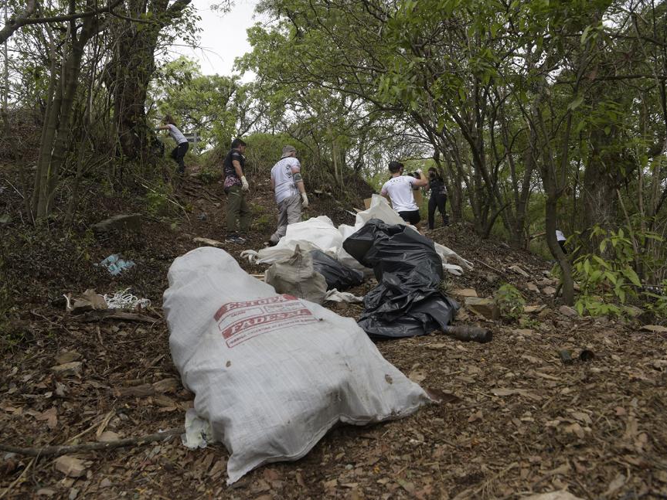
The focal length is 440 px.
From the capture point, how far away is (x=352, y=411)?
177 cm

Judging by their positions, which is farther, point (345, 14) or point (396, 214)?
point (345, 14)

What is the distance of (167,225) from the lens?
6453mm

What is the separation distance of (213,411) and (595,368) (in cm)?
174

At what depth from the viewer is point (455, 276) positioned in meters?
4.45

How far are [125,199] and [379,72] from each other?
12.4 ft

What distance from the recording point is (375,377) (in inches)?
74.2

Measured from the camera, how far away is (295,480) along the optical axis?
1605 millimetres

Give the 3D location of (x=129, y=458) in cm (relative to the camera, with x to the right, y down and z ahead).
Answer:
(-82, 84, 178)

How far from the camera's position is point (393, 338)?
293cm

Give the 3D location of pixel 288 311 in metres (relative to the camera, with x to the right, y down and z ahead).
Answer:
(-0.22, 0.30, 2.16)

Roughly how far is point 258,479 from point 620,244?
289 cm

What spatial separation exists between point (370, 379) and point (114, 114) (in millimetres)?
5408

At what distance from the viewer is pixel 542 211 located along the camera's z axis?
10695 mm

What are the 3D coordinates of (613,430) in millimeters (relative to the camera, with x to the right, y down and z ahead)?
(965, 624, 1523)

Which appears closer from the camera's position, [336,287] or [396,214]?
[336,287]

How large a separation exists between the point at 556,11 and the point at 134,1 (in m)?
4.44

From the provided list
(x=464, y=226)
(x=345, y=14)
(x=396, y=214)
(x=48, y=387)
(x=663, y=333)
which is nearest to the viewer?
(x=48, y=387)

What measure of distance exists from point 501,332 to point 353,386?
1507mm

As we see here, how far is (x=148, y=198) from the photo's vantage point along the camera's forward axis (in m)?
6.47

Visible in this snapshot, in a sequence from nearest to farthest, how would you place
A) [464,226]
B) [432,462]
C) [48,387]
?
[432,462] → [48,387] → [464,226]

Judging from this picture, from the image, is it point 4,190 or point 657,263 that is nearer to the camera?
point 657,263

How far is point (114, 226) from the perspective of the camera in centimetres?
491
